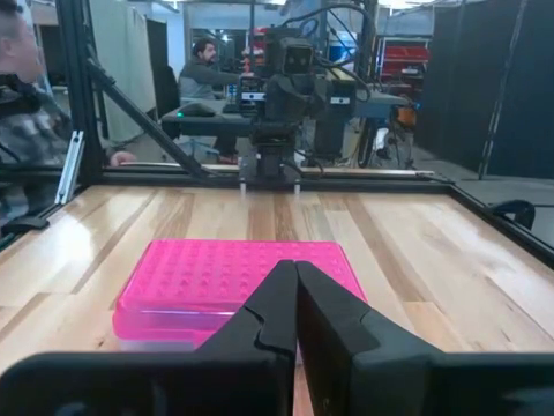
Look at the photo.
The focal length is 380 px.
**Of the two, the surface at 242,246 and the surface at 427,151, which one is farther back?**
The surface at 427,151 is further.

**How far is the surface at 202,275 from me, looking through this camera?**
Maybe 0.330 m.

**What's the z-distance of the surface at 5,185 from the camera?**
Roughly 0.721 m.

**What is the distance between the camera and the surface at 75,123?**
About 0.689 m from the camera.

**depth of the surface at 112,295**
Estimated at 0.399 m.

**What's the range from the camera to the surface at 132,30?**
The depth is 3.215 m.

